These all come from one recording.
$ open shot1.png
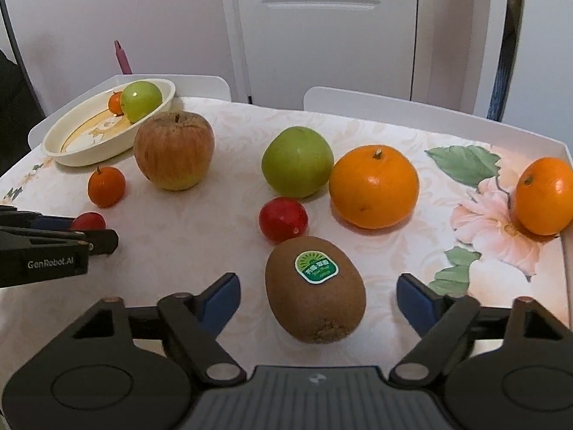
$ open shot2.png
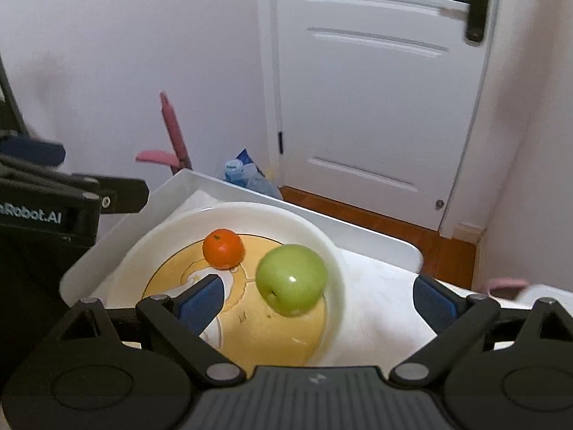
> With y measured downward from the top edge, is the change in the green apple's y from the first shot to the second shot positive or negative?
Positive
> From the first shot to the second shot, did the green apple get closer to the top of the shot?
No
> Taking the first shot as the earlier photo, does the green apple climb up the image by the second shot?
No
